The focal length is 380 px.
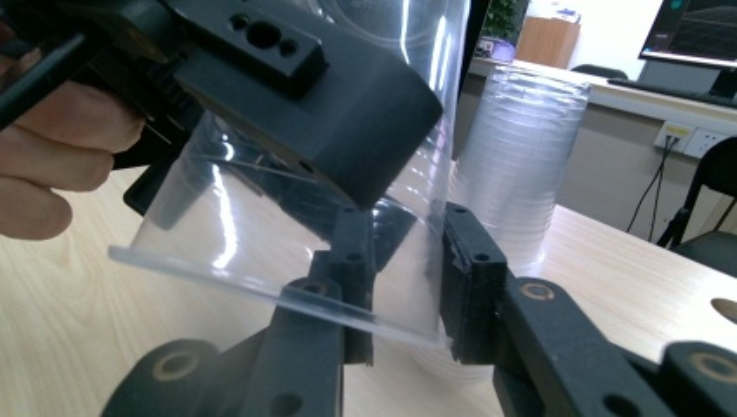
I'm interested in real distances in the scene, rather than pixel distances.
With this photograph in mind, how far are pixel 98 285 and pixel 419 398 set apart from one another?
0.240m

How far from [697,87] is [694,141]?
1.318 feet

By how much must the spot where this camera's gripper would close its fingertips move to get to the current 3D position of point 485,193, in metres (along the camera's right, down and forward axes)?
(0.052, -0.014, 0.083)

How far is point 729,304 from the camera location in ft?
1.186

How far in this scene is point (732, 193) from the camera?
840mm

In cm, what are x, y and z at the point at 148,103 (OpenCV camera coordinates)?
(-5.5, -2.7, 9.5)

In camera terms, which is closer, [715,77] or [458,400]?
[458,400]

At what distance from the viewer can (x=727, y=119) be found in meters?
1.116

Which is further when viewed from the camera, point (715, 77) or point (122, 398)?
point (715, 77)

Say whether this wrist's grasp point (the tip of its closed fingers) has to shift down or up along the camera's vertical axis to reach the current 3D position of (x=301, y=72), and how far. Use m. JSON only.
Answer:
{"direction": "up", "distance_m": 0.023}

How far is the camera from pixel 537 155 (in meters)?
0.183

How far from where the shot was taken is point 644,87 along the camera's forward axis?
133.7 cm

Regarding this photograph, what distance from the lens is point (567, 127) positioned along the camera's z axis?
180 millimetres

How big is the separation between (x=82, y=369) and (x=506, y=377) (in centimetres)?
23.7

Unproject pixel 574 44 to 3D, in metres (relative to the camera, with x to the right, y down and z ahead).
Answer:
(0.969, -0.769, 1.760)

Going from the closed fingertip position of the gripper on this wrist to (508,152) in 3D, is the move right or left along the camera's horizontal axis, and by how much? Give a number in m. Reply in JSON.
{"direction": "right", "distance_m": 0.060}

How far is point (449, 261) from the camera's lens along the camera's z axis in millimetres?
106

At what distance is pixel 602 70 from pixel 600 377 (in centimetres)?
203.2

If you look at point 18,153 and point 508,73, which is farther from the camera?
point 508,73

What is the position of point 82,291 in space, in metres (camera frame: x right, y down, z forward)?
(-0.203, 0.059, 0.267)

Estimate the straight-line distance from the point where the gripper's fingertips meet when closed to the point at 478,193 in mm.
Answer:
100

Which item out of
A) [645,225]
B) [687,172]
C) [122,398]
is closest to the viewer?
[122,398]

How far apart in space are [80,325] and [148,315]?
3.8cm

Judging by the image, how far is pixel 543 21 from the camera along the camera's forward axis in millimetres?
1823

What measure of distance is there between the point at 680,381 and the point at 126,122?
12.7cm

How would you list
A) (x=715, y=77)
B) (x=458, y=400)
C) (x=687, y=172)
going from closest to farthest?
(x=458, y=400) < (x=687, y=172) < (x=715, y=77)

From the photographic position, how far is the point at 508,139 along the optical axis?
18.4 cm
